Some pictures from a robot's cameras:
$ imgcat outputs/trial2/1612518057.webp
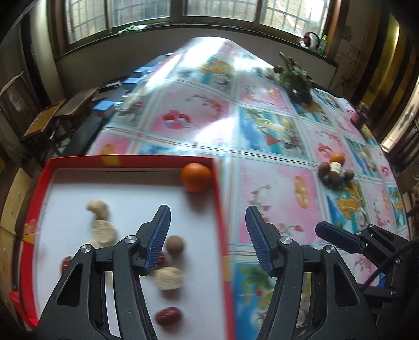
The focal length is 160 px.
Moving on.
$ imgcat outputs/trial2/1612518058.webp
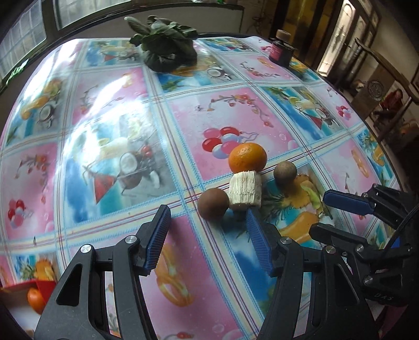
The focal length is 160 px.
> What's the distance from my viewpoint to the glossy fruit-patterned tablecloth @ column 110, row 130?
roughly 0.166 metres
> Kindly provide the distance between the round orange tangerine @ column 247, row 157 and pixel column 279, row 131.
roughly 0.091 metres
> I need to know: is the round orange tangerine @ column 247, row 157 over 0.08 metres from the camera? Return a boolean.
true
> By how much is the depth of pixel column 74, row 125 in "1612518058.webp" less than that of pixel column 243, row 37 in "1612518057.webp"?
0.691 metres
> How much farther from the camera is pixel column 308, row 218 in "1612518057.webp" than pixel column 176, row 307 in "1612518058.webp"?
0.094 metres
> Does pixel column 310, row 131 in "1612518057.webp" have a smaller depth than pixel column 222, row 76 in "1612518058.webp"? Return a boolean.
false
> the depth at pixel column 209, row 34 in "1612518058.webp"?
roughly 0.383 metres
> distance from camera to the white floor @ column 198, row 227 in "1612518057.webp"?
roughly 0.171 metres
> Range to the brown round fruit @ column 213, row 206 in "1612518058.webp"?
roughly 0.113 metres
